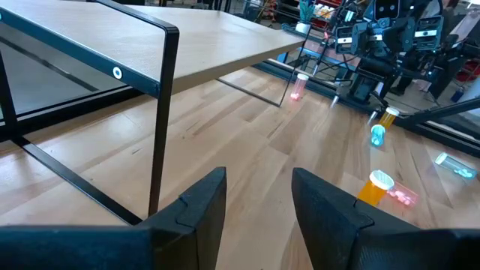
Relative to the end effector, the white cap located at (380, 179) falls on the right.
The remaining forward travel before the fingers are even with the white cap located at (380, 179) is 15.4 cm.
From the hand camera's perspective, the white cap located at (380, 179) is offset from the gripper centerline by 8.9 cm down.
